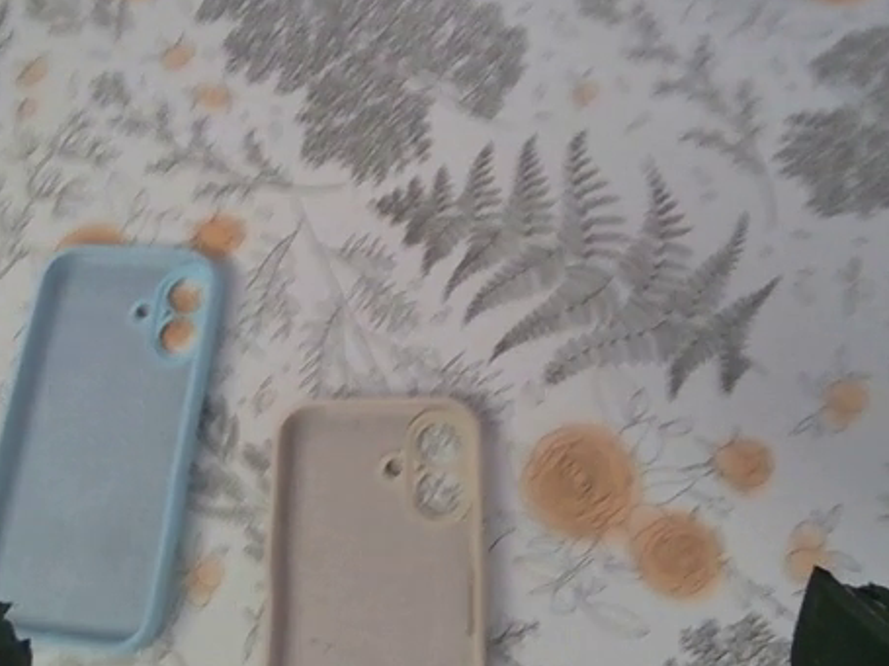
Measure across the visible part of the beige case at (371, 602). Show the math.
True span ≈ 7.6 cm
Opposite edges: (272, 602), (485, 602)
Span in the image = 485 − 272 = 213 px
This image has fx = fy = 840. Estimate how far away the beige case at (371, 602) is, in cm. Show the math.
Distance from the camera = focal length × true span / span in the image = 840 × 7.6 / 213 = 30.0 cm
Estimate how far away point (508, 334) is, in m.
0.318
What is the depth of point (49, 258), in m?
0.351
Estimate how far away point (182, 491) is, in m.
0.312
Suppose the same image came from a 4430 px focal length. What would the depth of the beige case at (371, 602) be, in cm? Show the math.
Distance from the camera = focal length × true span / span in the image = 4430 × 7.6 / 213 = 158.1 cm
